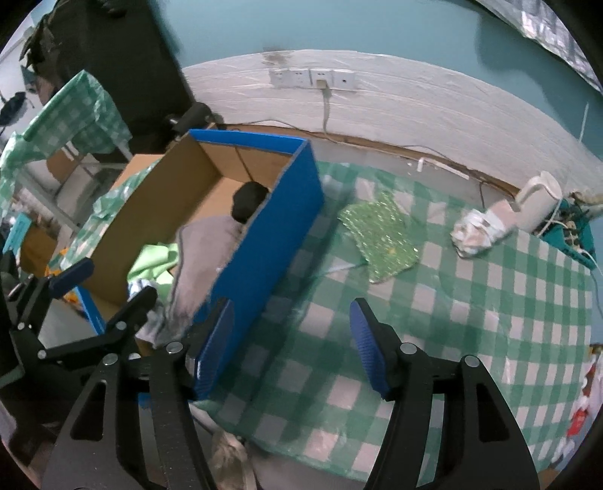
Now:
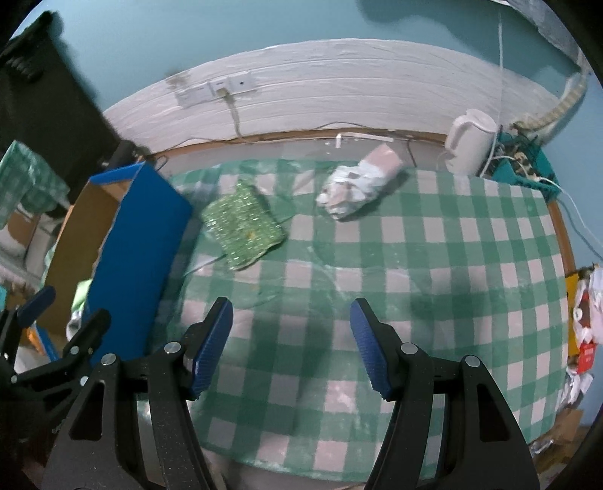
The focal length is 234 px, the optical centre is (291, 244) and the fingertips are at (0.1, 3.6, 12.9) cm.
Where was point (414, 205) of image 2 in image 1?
[511, 259]
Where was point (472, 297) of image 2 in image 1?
[531, 345]
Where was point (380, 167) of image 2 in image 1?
[502, 221]
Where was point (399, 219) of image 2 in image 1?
[500, 268]
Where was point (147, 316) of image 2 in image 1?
[255, 309]
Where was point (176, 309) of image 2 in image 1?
[298, 311]
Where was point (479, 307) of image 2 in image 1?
[534, 355]
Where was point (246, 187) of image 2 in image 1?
[390, 201]
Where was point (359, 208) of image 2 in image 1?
[479, 252]
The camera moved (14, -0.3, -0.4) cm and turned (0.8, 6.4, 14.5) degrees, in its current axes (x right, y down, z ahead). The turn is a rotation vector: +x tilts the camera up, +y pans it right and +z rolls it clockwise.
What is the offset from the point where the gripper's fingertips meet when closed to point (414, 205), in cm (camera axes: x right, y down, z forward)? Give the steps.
In image 1: (511, 259)
Lens distortion: too large to triangulate
Depth ≈ 27.7 cm
Right of the camera ≈ 16.4 cm
Down from the camera ≈ -5.2 cm
Offset = (right, down, depth) - fingertips = (16.4, -5.2, 27.7) - (0.1, 3.6, 12.9) = (16.3, -8.8, 14.8) cm
If I closed now, would that point be between the fingertips? no
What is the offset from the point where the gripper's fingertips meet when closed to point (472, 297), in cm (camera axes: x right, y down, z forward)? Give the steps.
In image 1: (531, 345)
Lens distortion: too large to triangulate
Depth ≈ 21.9 cm
Right of the camera ≈ 22.3 cm
Down from the camera ≈ 6.6 cm
Offset = (right, down, depth) - fingertips = (22.3, 6.6, 21.9) - (0.1, 3.6, 12.9) = (22.2, 3.0, 9.0) cm
If I closed now, would that point be between the fingertips? no
